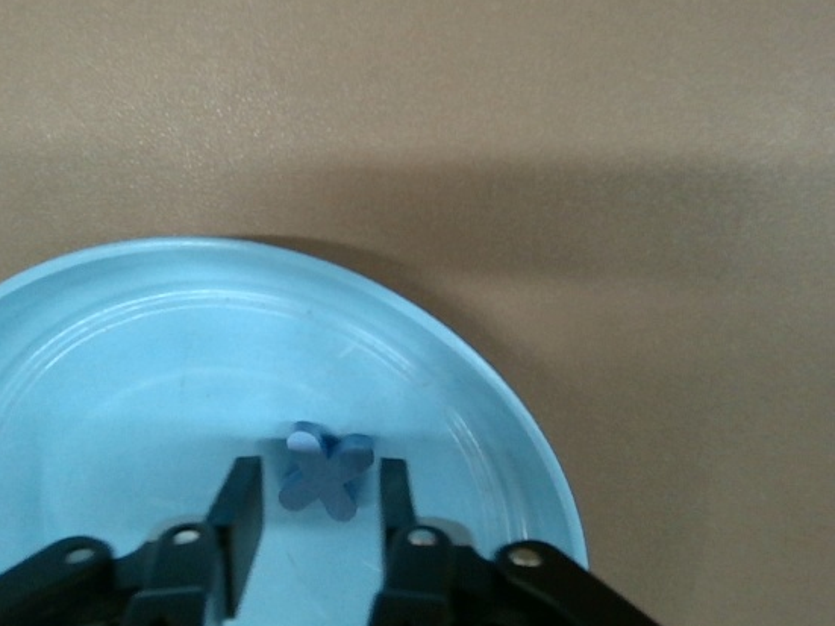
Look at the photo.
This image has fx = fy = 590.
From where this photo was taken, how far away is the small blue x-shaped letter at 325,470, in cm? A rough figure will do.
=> Depth: 16 centimetres.
